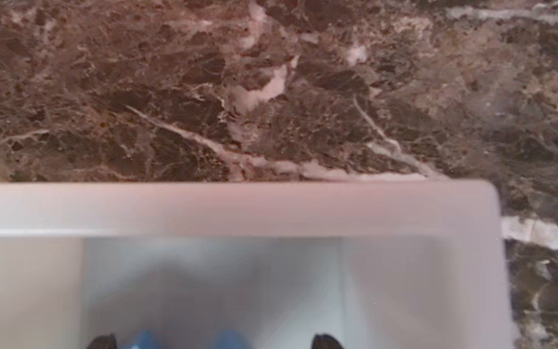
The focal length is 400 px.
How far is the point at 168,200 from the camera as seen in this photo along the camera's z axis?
8.0 centimetres

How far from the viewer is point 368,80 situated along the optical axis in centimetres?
17.0

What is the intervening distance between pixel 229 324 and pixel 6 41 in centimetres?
14.3

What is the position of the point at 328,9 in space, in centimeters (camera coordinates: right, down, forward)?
(2.0, -6.5, 16.9)

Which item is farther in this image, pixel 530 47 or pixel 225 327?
pixel 530 47

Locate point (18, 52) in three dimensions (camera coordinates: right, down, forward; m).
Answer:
(-0.111, -0.048, 0.151)

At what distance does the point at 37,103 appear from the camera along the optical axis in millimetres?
151

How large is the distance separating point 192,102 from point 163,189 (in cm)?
8.6

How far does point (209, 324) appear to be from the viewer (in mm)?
154

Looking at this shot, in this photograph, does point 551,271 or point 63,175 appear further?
point 551,271

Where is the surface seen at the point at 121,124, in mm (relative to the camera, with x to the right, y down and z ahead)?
(-65, -19, 155)

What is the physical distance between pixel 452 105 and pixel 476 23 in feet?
0.11

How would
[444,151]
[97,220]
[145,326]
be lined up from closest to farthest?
[97,220]
[145,326]
[444,151]

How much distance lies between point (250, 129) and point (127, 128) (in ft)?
0.17

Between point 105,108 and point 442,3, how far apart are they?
0.15m

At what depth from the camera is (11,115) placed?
0.490ft

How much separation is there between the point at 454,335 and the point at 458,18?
0.13 meters

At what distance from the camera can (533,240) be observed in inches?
6.89

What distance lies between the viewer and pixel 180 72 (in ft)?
0.52

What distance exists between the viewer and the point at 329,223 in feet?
0.28

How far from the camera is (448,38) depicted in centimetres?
17.5

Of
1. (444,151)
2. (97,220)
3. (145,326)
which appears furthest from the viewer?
(444,151)
